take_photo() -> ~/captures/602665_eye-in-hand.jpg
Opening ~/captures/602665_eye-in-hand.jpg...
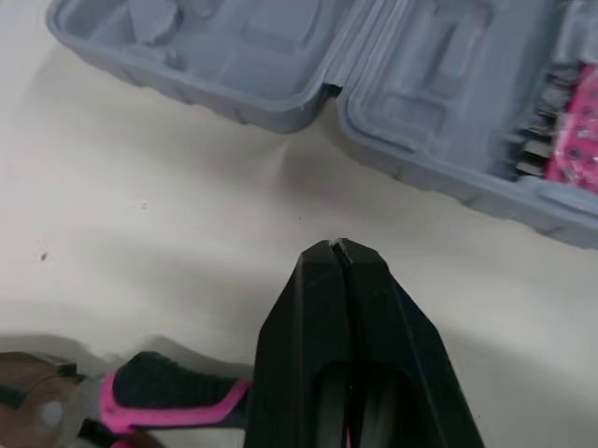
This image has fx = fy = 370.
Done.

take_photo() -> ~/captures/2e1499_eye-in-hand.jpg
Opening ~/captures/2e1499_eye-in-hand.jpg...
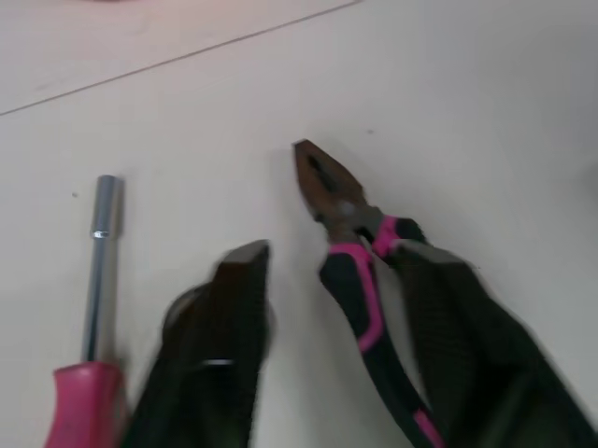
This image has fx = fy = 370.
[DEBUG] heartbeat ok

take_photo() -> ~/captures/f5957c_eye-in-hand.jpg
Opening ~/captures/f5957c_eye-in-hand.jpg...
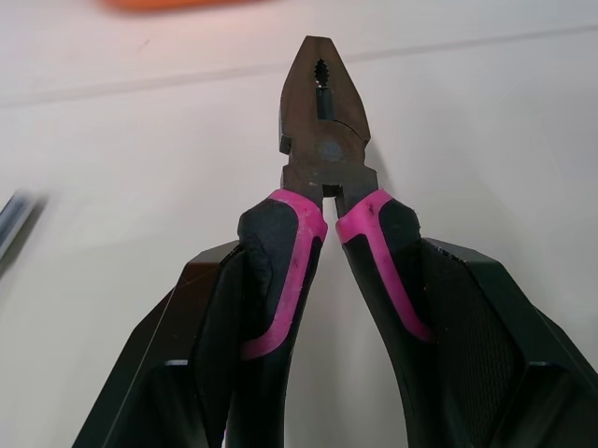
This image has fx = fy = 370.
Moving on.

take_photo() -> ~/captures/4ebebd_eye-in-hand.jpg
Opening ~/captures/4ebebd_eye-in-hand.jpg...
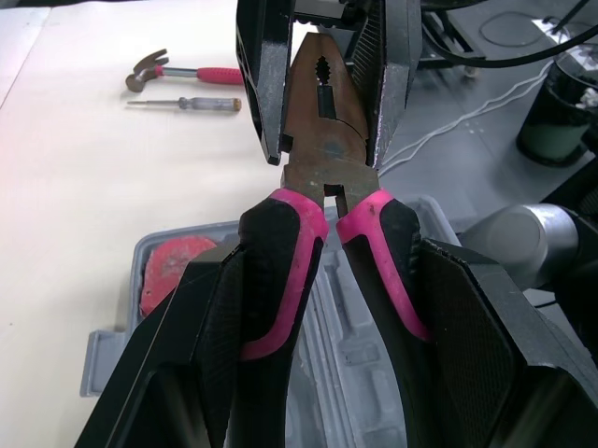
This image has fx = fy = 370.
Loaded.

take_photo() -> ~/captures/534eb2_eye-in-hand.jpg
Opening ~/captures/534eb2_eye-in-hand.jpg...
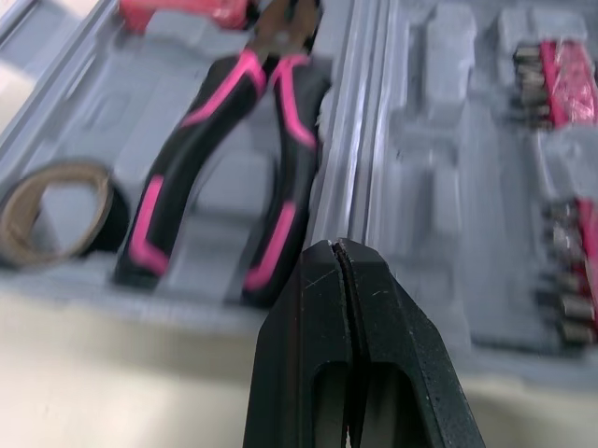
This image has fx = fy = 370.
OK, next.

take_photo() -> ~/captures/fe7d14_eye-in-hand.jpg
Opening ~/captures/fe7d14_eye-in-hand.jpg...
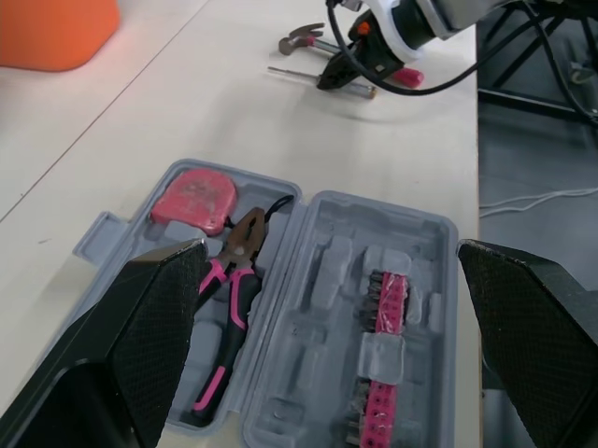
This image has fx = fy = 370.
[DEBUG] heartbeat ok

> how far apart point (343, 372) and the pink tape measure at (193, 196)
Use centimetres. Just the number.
17.8
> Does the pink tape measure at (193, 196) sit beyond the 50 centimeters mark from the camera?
no
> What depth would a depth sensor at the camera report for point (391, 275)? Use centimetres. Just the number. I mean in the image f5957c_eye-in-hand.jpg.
8.7
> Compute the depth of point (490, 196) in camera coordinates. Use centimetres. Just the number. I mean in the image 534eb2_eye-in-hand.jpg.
13.1
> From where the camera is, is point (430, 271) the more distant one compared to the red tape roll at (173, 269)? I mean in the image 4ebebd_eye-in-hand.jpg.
no
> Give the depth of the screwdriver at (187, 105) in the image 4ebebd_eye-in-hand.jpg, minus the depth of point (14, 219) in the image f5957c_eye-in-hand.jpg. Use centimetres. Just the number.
26.2
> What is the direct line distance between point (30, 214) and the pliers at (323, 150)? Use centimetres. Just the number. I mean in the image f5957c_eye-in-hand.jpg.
14.1
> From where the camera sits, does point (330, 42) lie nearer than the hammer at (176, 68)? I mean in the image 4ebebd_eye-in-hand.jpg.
yes
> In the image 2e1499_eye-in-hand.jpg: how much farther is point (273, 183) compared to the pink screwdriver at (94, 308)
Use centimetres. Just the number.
3.8
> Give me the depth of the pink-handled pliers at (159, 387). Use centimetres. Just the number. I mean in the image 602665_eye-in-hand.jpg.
10.9
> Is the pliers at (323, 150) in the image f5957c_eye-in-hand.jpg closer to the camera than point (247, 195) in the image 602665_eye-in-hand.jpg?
yes
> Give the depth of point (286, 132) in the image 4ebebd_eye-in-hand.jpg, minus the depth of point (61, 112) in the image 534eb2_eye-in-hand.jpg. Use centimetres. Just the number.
-5.1
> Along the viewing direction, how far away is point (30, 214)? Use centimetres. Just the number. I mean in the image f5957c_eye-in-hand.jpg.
16.6
